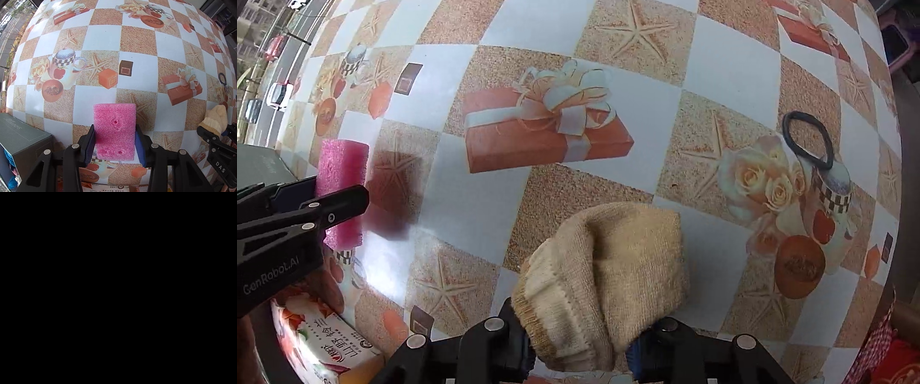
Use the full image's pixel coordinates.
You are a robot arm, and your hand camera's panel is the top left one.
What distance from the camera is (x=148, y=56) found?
132 millimetres

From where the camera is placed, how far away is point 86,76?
0.129 meters

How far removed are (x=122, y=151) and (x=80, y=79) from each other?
10.8 cm

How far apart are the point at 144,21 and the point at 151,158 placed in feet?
0.651

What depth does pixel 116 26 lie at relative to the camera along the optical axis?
0.440 ft

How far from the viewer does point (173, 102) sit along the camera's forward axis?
129mm

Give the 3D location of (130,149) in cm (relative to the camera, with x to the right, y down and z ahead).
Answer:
(1.4, 6.0, 9.9)

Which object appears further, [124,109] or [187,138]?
[187,138]

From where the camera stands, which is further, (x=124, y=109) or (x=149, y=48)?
(x=149, y=48)

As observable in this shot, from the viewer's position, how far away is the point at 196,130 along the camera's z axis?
127 mm

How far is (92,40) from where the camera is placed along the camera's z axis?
132 millimetres

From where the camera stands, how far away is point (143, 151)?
0.070m

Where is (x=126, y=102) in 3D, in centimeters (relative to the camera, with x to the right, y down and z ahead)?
(1.1, 0.8, 12.8)

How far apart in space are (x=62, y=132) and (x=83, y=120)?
0.041 m

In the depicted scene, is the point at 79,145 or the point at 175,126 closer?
the point at 79,145

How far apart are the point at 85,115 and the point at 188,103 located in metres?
0.159

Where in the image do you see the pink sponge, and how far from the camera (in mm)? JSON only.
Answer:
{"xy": [115, 129], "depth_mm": 100}

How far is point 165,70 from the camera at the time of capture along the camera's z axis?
13.1 centimetres
